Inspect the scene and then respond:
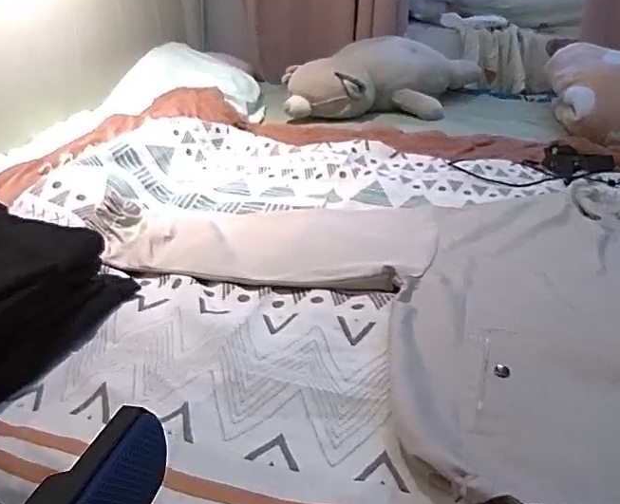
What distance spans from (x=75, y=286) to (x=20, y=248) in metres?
0.077

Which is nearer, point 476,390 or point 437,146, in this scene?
point 476,390

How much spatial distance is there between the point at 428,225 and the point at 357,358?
0.354 meters

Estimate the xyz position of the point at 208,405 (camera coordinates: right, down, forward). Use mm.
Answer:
(-86, 125, 466)

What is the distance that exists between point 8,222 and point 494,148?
101.6cm

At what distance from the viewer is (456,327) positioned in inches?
22.83

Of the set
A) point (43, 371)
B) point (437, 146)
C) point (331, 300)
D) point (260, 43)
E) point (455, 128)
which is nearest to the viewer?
point (43, 371)

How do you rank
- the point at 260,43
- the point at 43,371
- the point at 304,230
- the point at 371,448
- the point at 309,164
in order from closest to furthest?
the point at 371,448
the point at 43,371
the point at 304,230
the point at 309,164
the point at 260,43

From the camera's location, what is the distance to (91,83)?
1.326m

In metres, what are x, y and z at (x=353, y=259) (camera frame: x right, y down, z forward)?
(0.056, 0.010, 0.755)

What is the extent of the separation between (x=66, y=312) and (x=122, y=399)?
146mm

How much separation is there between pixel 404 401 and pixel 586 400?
0.161m

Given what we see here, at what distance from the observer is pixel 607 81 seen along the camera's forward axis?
1.288 m

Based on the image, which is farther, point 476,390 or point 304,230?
point 304,230

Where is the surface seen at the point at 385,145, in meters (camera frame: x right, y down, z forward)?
(0.160, -0.227, 1.230)

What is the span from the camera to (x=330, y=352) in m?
0.554

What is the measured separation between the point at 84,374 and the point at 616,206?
0.869 metres

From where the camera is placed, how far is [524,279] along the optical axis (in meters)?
0.684

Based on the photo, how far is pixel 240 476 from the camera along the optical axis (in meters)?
0.399

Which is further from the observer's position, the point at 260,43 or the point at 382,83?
the point at 260,43

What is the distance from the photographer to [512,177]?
104.7 centimetres

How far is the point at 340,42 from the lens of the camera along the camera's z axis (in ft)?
6.160

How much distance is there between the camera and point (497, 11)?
1.986 m
